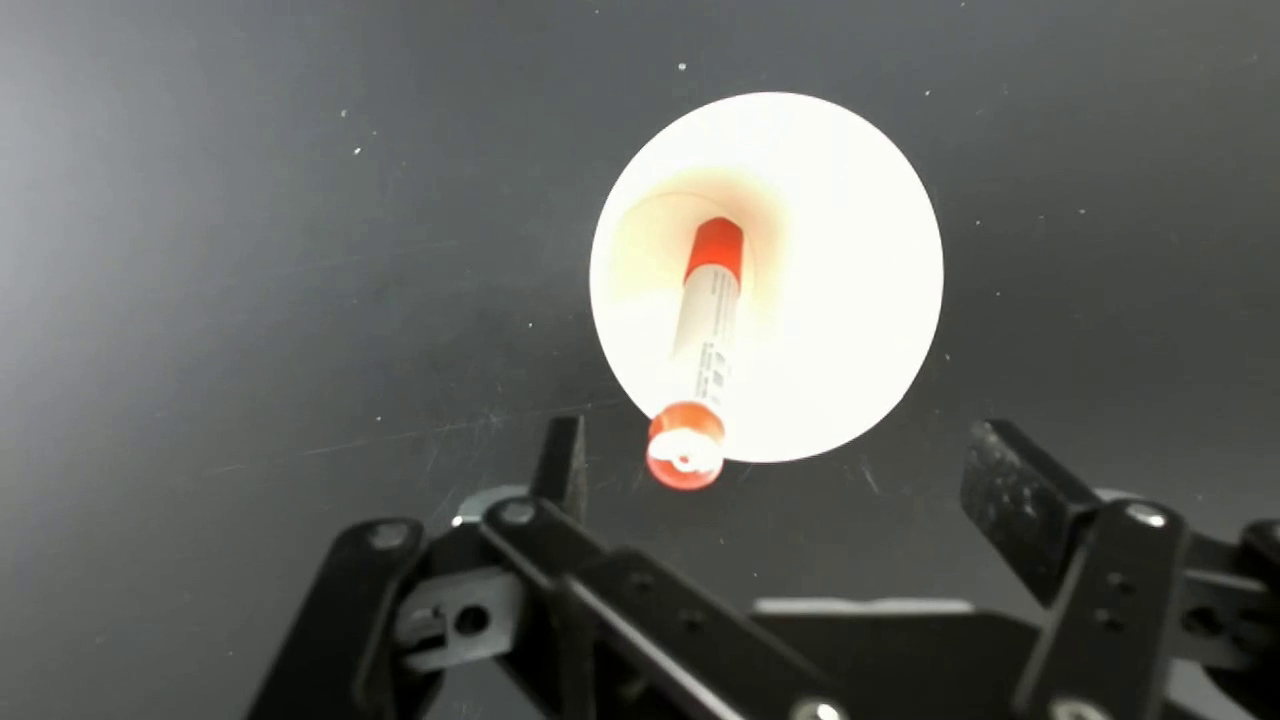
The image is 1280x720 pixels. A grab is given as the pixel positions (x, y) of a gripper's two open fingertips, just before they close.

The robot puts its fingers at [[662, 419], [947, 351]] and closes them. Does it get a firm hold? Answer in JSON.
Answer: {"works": false, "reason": "finger_hits_object"}

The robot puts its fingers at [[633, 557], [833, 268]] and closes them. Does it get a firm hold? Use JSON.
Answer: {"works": false, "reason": "slips"}

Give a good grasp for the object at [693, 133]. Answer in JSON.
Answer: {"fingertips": [[611, 431], [939, 345]]}

